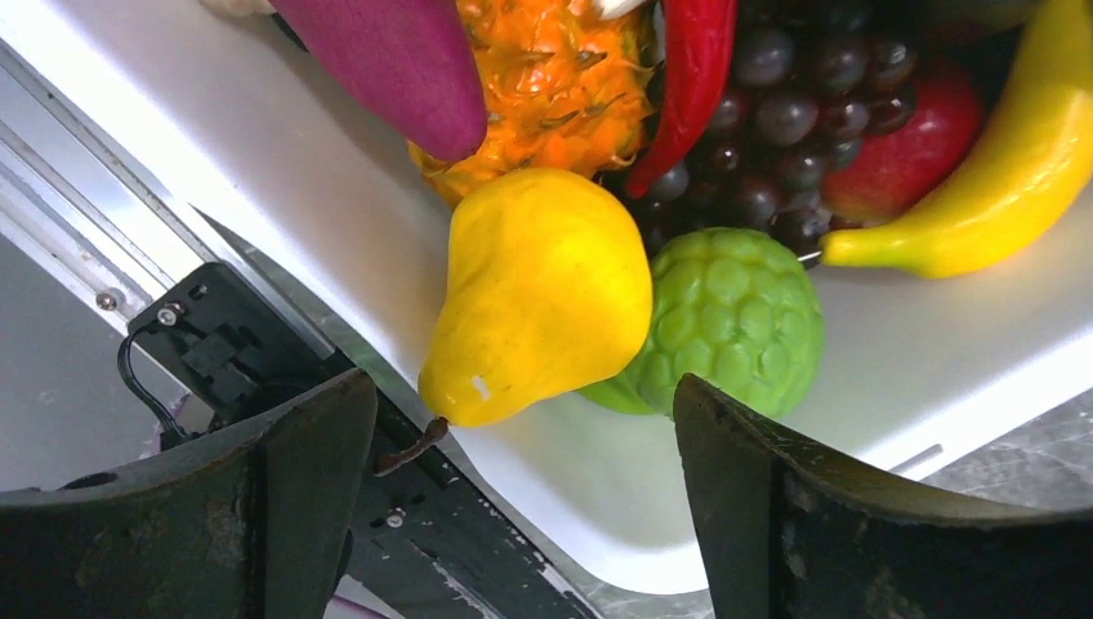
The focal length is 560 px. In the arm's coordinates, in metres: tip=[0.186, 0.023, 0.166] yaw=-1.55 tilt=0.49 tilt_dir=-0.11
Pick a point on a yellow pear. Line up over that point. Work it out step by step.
Yellow pear: pixel (540, 329)
Spot straight below the gripper: (522, 378)
Gap right in the image ≈ 0.005 m
Gap up in the image ≈ 0.012 m
Image right, in the arm's axes = (cos(yaw), sin(yaw)) = (cos(-1.55), sin(-1.55)) = (0.021, -1.000)
Image up, in the arm's axes = (-sin(yaw), cos(yaw)) = (1.000, 0.021)
Move = gap right × image right + gap up × image up = 0.005 × (0.021, -1.000) + 0.012 × (1.000, 0.021) = (0.012, -0.005) m
Goal = tip + move = (0.186, 0.023) + (0.012, -0.005) = (0.198, 0.018) m
Length of the move = √(0.012² + (-0.005)²) = 0.013 m
Lined up before the move (within 0.02 m)? 0.013 < 0.02, so yes
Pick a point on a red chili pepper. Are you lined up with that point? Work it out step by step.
Red chili pepper: pixel (696, 48)
Spot straight below the gripper: (522, 378)
Gap right in the image ≈ 0.053 m
Gap up in the image ≈ 0.083 m
Image right, in the arm's axes = (cos(yaw), sin(yaw)) = (cos(-1.55), sin(-1.55)) = (0.021, -1.000)
Image up, in the arm's axes = (-sin(yaw), cos(yaw)) = (1.000, 0.021)
Move = gap right × image right + gap up × image up = 0.053 × (0.021, -1.000) + 0.083 × (1.000, 0.021) = (0.084, -0.051) m
Goal = tip + move = (0.186, 0.023) + (0.084, -0.051) = (0.270, -0.028) m
Length of the move = √(0.084² + (-0.051)²) = 0.098 m
Lined up (within 0.02 m)? 0.098 ≥ 0.02, so no
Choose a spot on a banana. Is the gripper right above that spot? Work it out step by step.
Banana: pixel (1011, 190)
Spot straight below the gripper: (522, 378)
Gap right in the image ≈ 0.175 m
Gap up in the image ≈ 0.039 m
Image right, in the arm's axes = (cos(yaw), sin(yaw)) = (cos(-1.55), sin(-1.55)) = (0.021, -1.000)
Image up, in the arm's axes = (-sin(yaw), cos(yaw)) = (1.000, 0.021)
Move = gap right × image right + gap up × image up = 0.175 × (0.021, -1.000) + 0.039 × (1.000, 0.021) = (0.043, -0.174) m
Goal = tip + move = (0.186, 0.023) + (0.043, -0.174) = (0.229, -0.151) m
Length of the move = √(0.043² + (-0.174)²) = 0.179 m
Lined up (within 0.02 m)? 0.179 ≥ 0.02, so no
